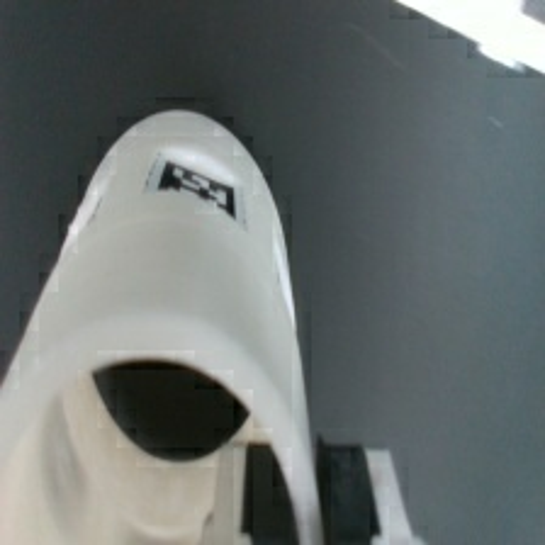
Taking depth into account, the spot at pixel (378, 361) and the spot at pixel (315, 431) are 3.5 cm apart.
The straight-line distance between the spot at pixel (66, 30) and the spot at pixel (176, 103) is 4.3 cm.
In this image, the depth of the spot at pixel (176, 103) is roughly 15.6 cm.
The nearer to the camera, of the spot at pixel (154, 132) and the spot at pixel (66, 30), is the spot at pixel (154, 132).
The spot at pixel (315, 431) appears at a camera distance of 18.1 cm.
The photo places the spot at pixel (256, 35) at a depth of 15.6 cm.
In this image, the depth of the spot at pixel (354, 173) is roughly 16.8 cm.
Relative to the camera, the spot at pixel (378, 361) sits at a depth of 18.0 cm.
